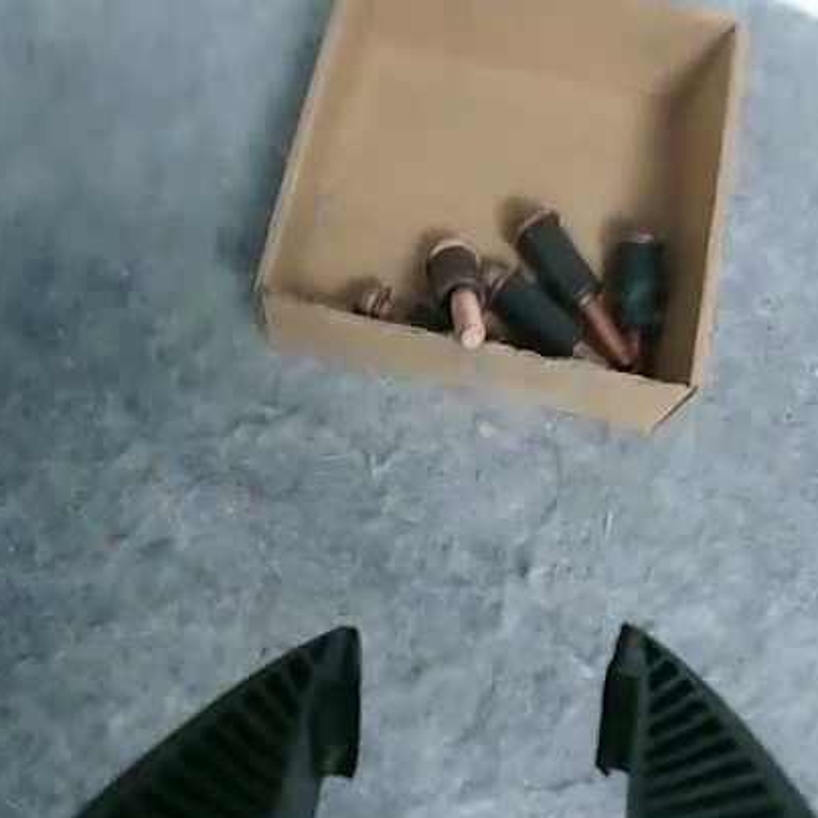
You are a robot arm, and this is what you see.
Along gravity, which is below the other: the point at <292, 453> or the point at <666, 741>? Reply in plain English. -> The one that's lower is the point at <292, 453>.
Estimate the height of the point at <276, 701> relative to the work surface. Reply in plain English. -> Relative to the work surface, the height of the point at <276, 701> is 20.9 cm.
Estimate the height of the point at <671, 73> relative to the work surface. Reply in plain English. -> Measured up from the work surface, the point at <671, 73> is at 1.8 cm.
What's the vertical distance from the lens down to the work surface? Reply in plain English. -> The camera is 32.4 cm above the work surface.
